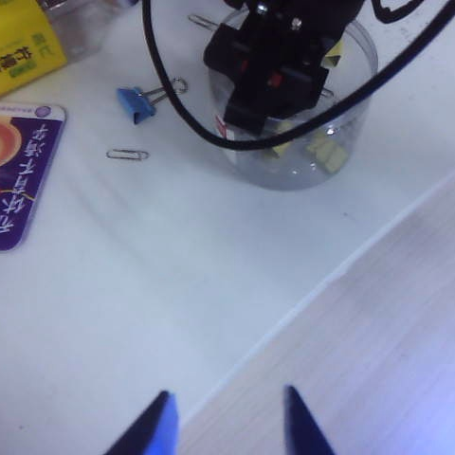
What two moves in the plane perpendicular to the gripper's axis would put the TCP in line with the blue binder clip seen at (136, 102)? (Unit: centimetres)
left 8.9; up 1.0
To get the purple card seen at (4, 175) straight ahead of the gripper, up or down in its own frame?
down
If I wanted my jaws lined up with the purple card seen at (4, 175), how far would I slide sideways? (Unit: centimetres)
left 16.5
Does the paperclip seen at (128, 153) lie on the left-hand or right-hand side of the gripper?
left
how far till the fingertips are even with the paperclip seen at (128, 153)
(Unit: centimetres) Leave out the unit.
21.6
